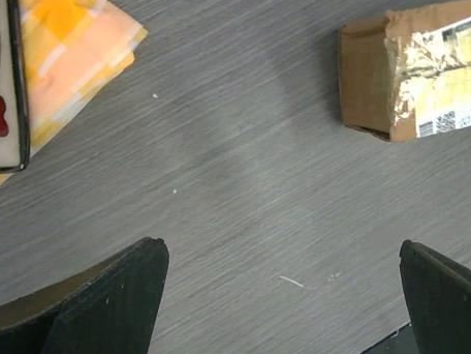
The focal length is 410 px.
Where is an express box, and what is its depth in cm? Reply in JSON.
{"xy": [442, 71], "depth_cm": 25.0}
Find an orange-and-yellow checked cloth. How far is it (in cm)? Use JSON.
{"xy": [58, 32], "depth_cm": 25.5}
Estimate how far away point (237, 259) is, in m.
0.336
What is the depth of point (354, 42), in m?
0.287
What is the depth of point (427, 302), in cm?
11.9
